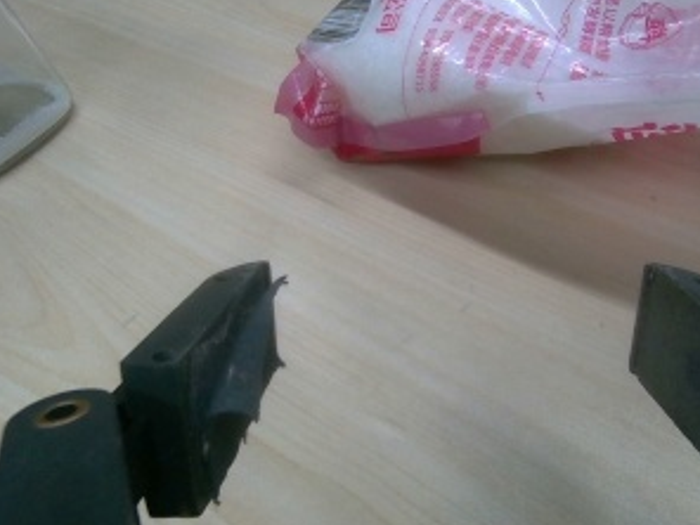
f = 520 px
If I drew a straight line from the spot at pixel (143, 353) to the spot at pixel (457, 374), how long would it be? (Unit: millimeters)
98mm
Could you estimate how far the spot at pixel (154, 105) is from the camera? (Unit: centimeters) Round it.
24cm
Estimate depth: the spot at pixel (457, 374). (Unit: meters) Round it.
0.15m
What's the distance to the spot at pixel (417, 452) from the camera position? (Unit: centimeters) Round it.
14cm
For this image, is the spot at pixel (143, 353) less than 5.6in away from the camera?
yes
